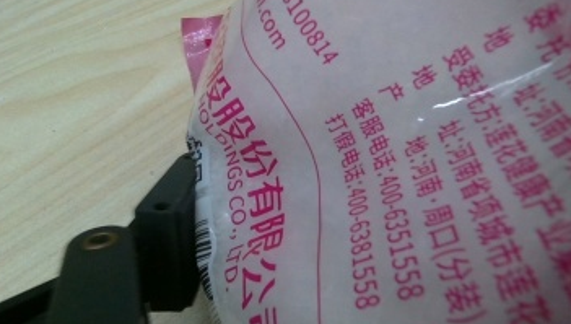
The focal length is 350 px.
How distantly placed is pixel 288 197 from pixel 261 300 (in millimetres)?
21

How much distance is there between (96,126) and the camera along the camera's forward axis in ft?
0.42

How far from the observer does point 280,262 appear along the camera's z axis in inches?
2.61

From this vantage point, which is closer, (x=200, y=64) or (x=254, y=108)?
(x=254, y=108)

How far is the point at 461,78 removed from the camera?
6.0 centimetres

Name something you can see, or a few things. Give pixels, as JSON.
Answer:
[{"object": "packet", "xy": [443, 175]}]

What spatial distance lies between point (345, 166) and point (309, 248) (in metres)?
0.02

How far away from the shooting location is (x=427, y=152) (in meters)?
0.06

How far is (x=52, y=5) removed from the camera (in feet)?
0.53

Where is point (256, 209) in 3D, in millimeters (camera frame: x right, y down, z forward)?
(-6, 10, 76)

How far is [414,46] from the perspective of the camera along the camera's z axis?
64 millimetres

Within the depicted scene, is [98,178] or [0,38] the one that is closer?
[98,178]

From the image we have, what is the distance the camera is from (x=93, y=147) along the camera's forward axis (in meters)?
0.12

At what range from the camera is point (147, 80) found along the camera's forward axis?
138mm

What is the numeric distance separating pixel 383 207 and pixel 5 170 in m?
0.12

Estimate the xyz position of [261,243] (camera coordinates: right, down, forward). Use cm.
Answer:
(-0.5, 1.7, 7.1)

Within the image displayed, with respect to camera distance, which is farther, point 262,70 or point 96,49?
point 96,49

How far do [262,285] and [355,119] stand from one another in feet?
0.12
